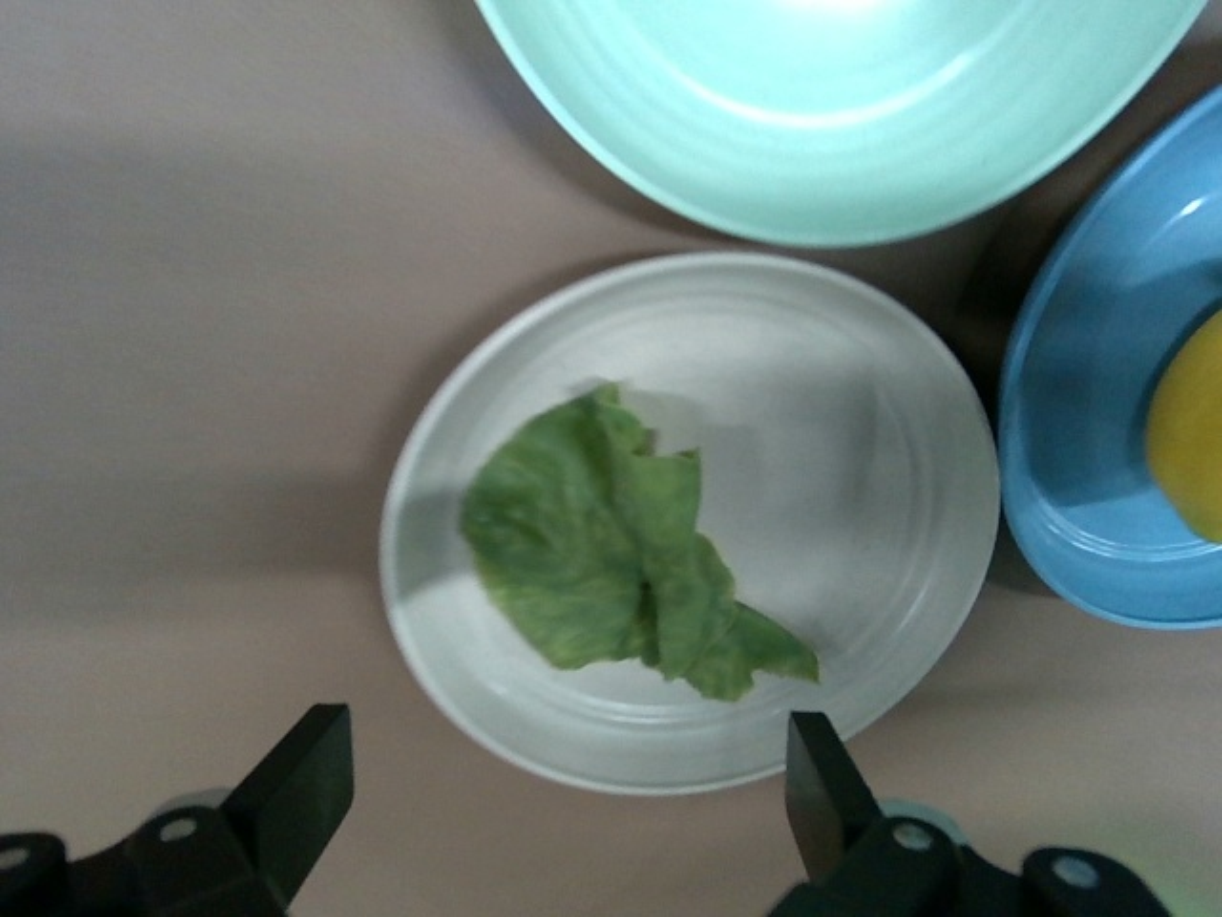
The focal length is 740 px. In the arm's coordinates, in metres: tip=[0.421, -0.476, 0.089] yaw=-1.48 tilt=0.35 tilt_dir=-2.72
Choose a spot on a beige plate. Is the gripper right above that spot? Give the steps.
Beige plate: at (860, 459)
Going straight down, the gripper lands at: (553, 560)
Gap right in the picture ≈ 0.105 m
Gap up in the picture ≈ 0.023 m
Picture right, in the arm's axes = (cos(yaw), sin(yaw)) = (cos(-1.48), sin(-1.48)) = (0.091, -0.996)
Picture up, in the arm's axes = (-sin(yaw), cos(yaw)) = (0.996, 0.091)
Move = gap right × picture right + gap up × picture up = 0.105 × (0.091, -0.996) + 0.023 × (0.996, 0.091) = (0.032, -0.102) m
Target = tip + move = (0.421, -0.476) + (0.032, -0.102) = (0.453, -0.578) m
Distance to move = √(0.032² + (-0.102)²) = 0.107 m
Lined up (within 0.02 m)? 0.107 ≥ 0.02, so no
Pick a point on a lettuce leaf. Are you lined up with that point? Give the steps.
Lettuce leaf: at (611, 556)
Going straight down, the gripper lands at: (553, 560)
Gap right in the picture ≈ 0.018 m
Gap up in the picture ≈ 0.001 m
Picture right, in the arm's axes = (cos(yaw), sin(yaw)) = (cos(-1.48), sin(-1.48)) = (0.091, -0.996)
Picture up, in the arm's axes = (-sin(yaw), cos(yaw)) = (0.996, 0.091)
Move = gap right × picture right + gap up × picture up = 0.018 × (0.091, -0.996) + 0.001 × (0.996, 0.091) = (0.003, -0.018) m
Target = tip + move = (0.421, -0.476) + (0.003, -0.018) = (0.424, -0.494) m
Distance to move = √(0.003² + (-0.018)²) = 0.018 m
Lined up (within 0.02 m)? 0.018 < 0.02, so yes
